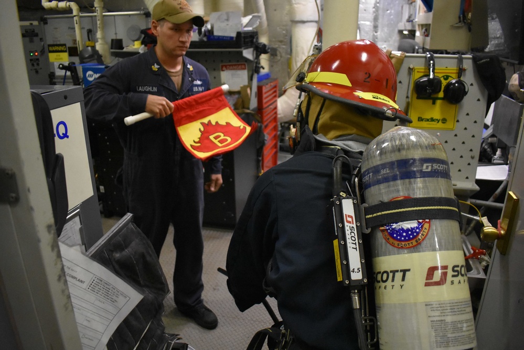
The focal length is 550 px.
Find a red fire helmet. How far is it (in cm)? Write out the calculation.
Location: (356, 78)
Edge pixels: (314, 59), (411, 121)
Span in the image = sqrt((411 - 314)^2 + (121 - 59)^2) = 115 px
True span ≈ 32.7 cm
Distance from the camera = focal length * true span / span in the image = 550 * 32.7 / 115 = 156.4 cm
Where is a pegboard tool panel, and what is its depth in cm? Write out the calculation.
Location: (454, 115)
Edge pixels: (424, 55), (477, 190)
Span in the image = sqrt((477 - 424)^2 + (190 - 55)^2) = 145 px
True span ≈ 53.9 cm
Distance from the camera = focal length * true span / span in the image = 550 * 53.9 / 145 = 204.4 cm
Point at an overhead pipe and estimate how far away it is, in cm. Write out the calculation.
Location: (104, 14)
Edge pixels: (42, 17), (148, 11)
Span in the image = sqrt((148 - 42)^2 + (17 - 11)^2) = 106 px
True span ≈ 78.0 cm
Distance from the camera = focal length * true span / span in the image = 550 * 78.0 / 106 = 404.7 cm
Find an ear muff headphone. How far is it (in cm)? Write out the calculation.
Location: (456, 87)
Edge pixels: (452, 104), (461, 55)
Span in the image = sqrt((461 - 452)^2 + (104 - 55)^2) = 50 px
True span ≈ 17.8 cm
Distance from the camera = focal length * true span / span in the image = 550 * 17.8 / 50 = 195.8 cm
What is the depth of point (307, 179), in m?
1.440
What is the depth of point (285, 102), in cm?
450.9
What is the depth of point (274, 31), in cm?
499.1
